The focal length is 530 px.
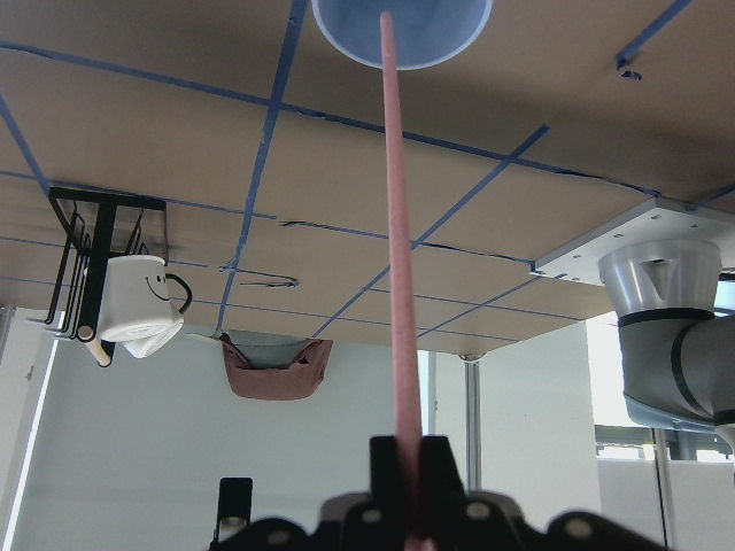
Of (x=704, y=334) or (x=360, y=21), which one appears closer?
(x=360, y=21)

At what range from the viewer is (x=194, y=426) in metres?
2.29

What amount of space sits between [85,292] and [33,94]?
0.22 metres

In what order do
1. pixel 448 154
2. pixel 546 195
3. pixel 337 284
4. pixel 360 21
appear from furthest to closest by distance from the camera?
1. pixel 337 284
2. pixel 546 195
3. pixel 448 154
4. pixel 360 21

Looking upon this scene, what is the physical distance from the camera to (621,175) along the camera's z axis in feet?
1.83

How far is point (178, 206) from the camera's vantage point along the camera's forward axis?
67.5 cm

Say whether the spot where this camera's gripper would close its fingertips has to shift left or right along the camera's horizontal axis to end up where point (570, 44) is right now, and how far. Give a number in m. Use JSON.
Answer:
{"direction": "right", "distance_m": 0.134}

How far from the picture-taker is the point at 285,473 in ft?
7.66

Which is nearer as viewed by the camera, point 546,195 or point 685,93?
point 685,93

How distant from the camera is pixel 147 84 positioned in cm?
45.2

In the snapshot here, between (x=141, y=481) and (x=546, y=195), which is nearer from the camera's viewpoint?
(x=546, y=195)

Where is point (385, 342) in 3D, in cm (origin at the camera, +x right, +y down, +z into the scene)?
(4.0, 17.6, 140.3)

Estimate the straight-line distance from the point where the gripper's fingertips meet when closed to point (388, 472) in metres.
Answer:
0.03

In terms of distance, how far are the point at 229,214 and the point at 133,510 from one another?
1.95 meters

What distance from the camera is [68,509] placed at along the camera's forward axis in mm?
2098

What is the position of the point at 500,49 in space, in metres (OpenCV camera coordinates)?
(0.097, -0.168, 0.397)

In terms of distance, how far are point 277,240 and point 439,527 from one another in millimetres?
676

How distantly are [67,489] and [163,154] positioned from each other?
6.843 ft

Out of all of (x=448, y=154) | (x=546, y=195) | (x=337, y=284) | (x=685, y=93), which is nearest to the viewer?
(x=685, y=93)

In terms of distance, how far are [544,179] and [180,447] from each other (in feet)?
6.96

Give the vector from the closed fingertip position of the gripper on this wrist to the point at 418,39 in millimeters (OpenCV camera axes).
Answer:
(13, -176, 108)

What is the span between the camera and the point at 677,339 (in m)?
0.65

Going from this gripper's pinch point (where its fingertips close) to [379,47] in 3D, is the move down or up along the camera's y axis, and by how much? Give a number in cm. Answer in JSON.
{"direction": "up", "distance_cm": 17.3}

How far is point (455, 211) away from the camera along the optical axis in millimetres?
657

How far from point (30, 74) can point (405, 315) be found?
17.05 inches

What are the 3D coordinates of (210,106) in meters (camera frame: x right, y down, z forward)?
(-0.142, -0.152, 0.478)

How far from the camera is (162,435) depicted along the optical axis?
7.388ft
